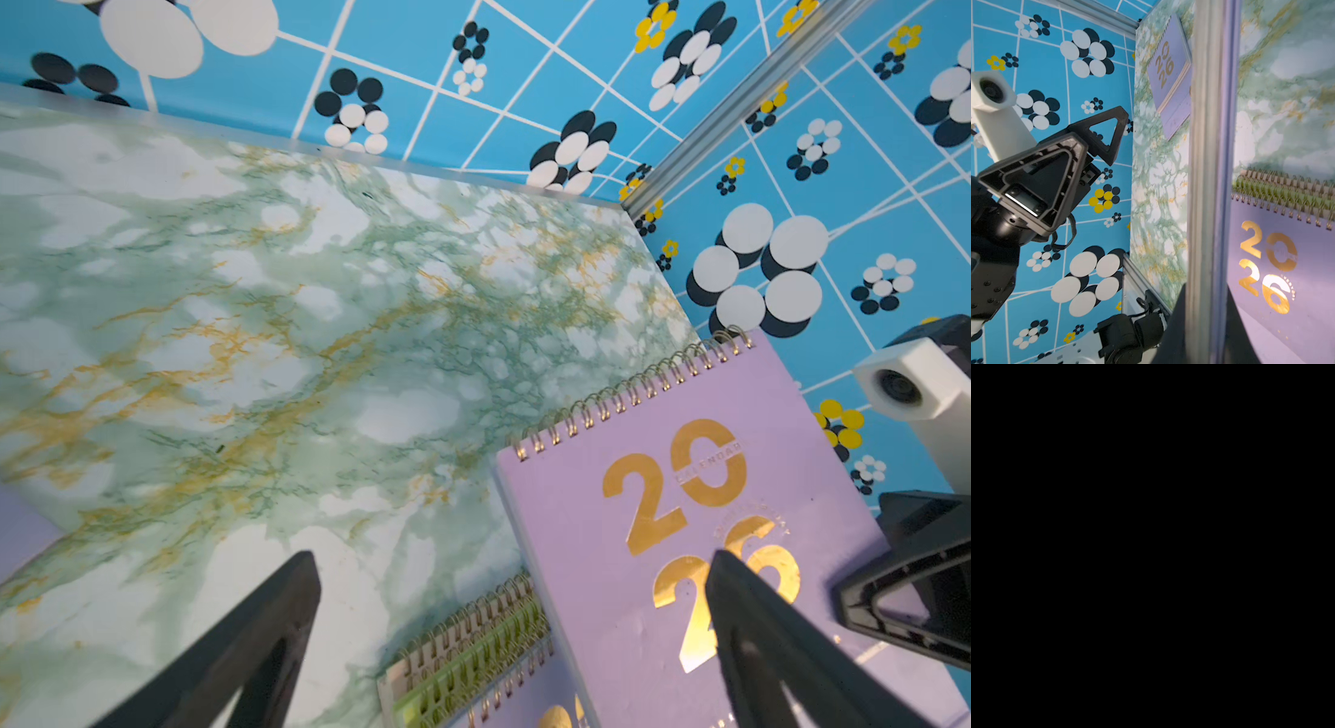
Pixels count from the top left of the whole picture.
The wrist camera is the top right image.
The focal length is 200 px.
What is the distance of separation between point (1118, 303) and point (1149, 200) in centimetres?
45.0

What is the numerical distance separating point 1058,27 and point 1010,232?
56.1 centimetres

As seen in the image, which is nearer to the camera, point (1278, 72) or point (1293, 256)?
point (1293, 256)

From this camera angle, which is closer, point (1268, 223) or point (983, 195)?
point (1268, 223)

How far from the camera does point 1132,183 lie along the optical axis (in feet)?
2.226

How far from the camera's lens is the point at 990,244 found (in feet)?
0.952

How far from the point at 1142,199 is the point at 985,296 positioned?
368mm

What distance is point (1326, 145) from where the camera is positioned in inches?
7.13

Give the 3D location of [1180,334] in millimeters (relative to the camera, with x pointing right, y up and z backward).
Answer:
(9, -46, -65)

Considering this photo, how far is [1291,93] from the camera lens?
21.4 cm

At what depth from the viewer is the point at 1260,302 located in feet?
0.663

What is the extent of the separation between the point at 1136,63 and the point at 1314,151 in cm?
57.9

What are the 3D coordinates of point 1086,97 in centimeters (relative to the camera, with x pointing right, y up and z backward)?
(-18.9, 23.7, -66.3)

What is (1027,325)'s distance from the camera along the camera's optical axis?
26.96 inches

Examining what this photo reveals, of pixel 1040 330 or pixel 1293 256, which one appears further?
pixel 1040 330

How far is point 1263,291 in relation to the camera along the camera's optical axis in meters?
0.198

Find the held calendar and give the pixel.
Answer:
(1210,141)

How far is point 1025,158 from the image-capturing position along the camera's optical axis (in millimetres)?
189
